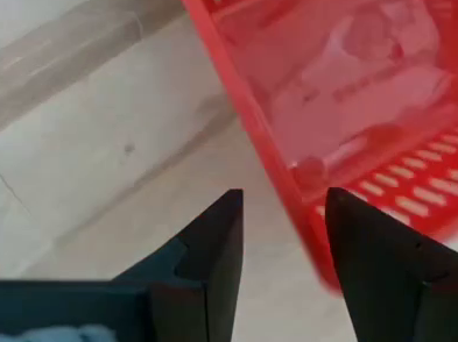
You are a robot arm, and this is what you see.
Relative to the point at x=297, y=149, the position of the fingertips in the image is lower.
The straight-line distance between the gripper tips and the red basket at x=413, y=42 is 11.2 cm.
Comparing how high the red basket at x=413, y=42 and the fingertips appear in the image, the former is higher.
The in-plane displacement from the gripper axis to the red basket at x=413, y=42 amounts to 6.6 cm to the right and 3.6 cm up.
